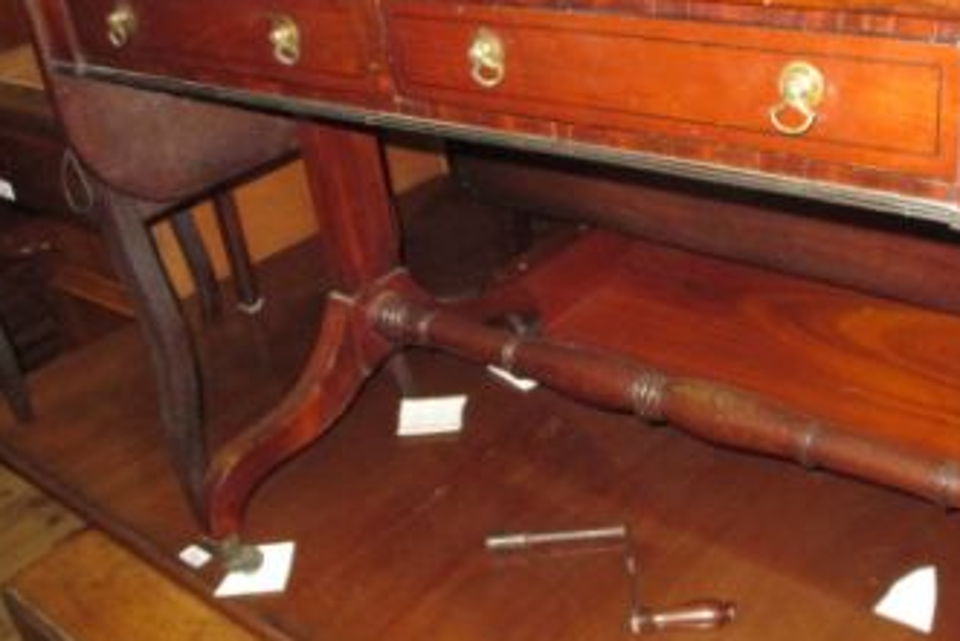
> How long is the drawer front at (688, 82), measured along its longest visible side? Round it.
37 cm
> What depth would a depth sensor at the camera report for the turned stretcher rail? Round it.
138 cm
